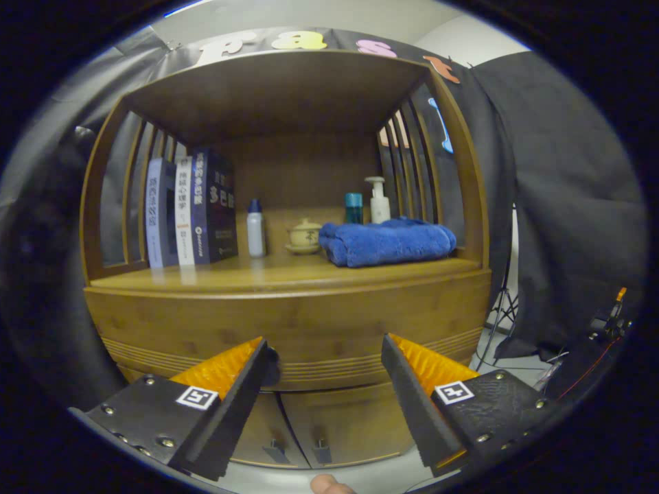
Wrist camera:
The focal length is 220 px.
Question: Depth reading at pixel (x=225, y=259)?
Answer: 43.3 centimetres

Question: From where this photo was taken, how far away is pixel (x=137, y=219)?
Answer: 30.8 centimetres

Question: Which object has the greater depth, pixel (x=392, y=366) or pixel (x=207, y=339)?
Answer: Pixel (x=207, y=339)

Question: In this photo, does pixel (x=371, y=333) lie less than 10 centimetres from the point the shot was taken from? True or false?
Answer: False

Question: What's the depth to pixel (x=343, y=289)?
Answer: 20.4 centimetres

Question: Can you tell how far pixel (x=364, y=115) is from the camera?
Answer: 45.5 centimetres

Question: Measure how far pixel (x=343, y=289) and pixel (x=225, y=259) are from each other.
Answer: 32.5 centimetres

